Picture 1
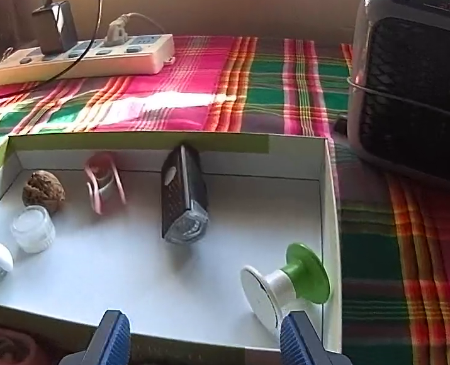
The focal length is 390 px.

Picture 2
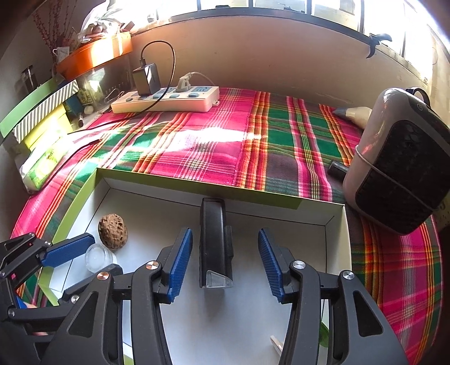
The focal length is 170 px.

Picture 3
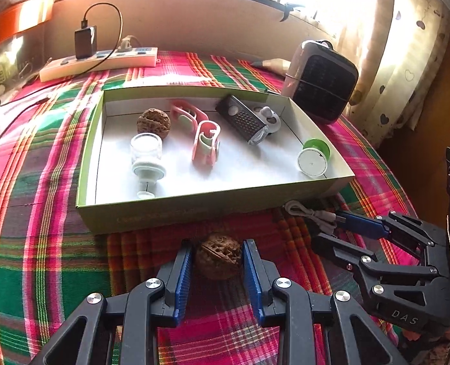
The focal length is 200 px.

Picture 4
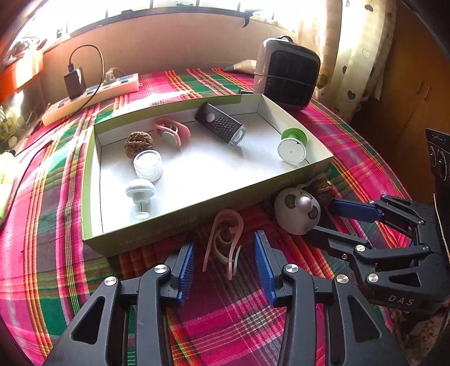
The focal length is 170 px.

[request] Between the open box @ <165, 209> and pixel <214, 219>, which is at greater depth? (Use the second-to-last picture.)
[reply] Pixel <214, 219>
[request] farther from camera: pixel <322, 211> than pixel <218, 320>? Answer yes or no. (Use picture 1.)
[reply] Yes
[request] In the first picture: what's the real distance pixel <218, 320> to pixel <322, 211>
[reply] About 96 millimeters
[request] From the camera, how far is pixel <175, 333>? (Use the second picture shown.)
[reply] About 89 millimeters
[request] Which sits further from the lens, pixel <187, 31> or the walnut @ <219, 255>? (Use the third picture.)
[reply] Pixel <187, 31>
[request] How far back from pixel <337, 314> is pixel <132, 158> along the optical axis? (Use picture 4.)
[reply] About 108 millimeters
